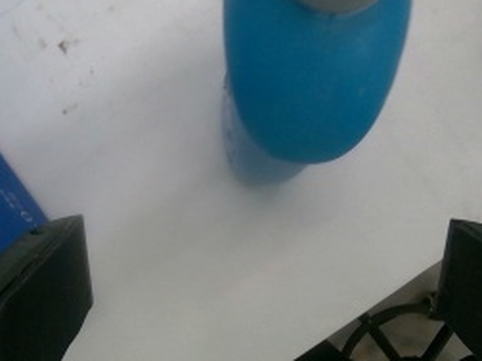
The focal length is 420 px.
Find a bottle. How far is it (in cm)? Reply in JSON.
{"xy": [316, 77], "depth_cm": 10.6}
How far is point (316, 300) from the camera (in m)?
0.28
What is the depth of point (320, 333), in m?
0.28
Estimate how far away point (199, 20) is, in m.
0.27
